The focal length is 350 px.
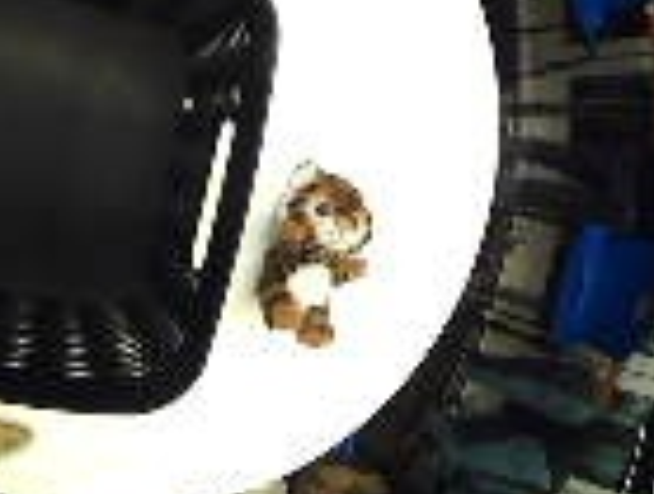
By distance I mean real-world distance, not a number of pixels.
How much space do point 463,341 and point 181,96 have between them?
8.305 ft

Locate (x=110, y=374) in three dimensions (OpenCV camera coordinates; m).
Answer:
(-0.136, 0.096, 0.214)

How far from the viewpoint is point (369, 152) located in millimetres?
438

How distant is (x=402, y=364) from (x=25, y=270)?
55.8 centimetres

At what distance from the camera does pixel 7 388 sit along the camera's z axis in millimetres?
152

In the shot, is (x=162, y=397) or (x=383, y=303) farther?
(x=383, y=303)

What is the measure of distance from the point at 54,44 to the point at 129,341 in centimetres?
24.9

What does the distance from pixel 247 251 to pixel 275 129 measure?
0.427ft

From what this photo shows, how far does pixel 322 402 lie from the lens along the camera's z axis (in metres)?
0.52

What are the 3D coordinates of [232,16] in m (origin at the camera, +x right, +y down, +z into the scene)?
(-0.058, -0.155, 0.199)

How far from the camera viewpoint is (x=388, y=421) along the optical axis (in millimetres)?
2230

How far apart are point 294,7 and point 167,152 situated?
0.21 metres

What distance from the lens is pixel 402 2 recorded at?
41.9 cm

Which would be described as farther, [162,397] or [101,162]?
[101,162]

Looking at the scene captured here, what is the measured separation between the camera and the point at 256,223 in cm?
36.3

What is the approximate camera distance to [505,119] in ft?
7.34

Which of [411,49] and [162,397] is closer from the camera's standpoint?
[162,397]

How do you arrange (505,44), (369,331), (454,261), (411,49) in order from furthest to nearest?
(505,44)
(454,261)
(369,331)
(411,49)

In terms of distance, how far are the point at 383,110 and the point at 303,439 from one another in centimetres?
47.4

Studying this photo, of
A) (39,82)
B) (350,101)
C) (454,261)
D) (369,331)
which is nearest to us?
(39,82)

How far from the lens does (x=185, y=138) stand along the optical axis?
265 mm

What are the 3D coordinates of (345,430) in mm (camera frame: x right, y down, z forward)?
(44, 299, 583)

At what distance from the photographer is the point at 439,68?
49.5 centimetres
